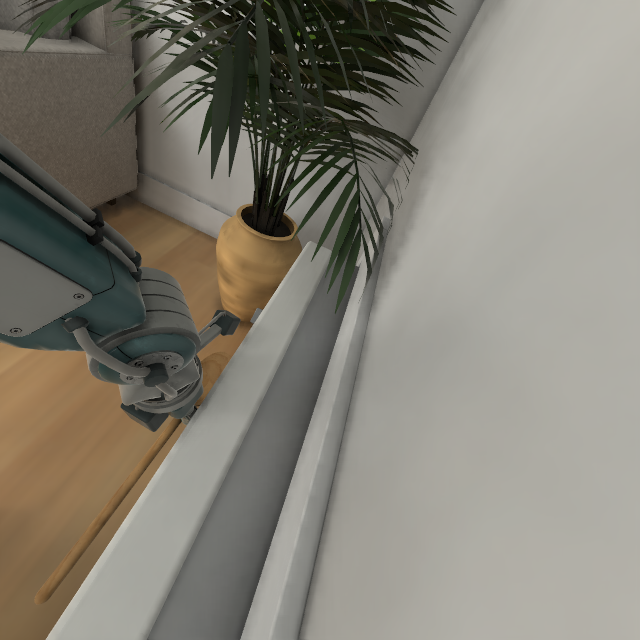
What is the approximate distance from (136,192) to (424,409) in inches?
67.85

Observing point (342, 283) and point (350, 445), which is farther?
point (342, 283)

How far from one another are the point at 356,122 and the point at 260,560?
0.580 meters

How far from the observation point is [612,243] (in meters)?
0.087

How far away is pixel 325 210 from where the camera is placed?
4.242 feet

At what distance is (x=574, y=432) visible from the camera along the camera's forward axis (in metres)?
0.073

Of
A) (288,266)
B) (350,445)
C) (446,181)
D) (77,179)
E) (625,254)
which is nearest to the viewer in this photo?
(625,254)

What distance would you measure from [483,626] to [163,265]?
140.1 centimetres

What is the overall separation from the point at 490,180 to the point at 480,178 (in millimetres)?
22

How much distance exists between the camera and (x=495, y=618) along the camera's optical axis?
7.1 centimetres

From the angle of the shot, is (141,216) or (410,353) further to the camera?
(141,216)

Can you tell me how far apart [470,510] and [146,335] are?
0.630ft

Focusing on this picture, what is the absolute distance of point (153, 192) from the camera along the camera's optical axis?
1433mm

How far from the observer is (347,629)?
0.123 meters

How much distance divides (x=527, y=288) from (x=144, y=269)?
9.08 inches

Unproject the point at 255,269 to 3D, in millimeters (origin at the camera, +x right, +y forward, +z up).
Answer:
(-202, 965, 158)

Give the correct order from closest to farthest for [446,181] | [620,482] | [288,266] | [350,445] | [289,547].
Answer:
1. [620,482]
2. [289,547]
3. [350,445]
4. [446,181]
5. [288,266]

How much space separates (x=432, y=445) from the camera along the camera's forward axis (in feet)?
0.410

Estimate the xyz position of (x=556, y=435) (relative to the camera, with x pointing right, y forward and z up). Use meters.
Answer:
(0.059, 0.077, -0.029)

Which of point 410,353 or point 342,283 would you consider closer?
point 410,353

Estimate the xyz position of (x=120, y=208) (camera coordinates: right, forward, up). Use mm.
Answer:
(-906, 1403, 506)

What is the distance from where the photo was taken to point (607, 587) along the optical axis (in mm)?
55

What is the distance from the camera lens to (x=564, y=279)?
9.8 centimetres
